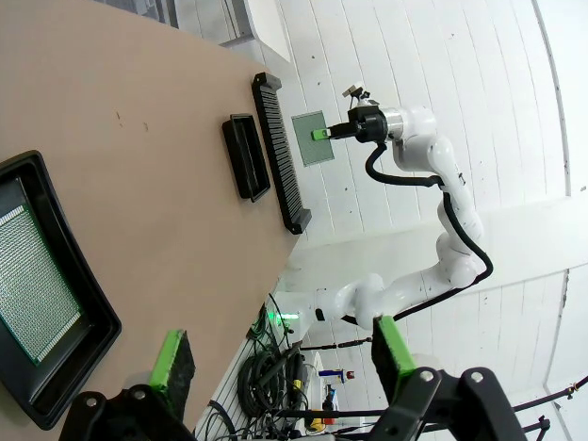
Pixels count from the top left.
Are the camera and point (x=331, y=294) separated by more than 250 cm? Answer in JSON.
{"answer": false}
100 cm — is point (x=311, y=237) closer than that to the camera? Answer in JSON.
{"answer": false}
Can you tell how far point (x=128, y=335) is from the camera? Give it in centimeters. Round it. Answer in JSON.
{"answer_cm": 34}
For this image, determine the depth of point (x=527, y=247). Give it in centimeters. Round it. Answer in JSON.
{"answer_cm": 186}
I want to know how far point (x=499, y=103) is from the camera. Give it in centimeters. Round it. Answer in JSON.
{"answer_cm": 180}
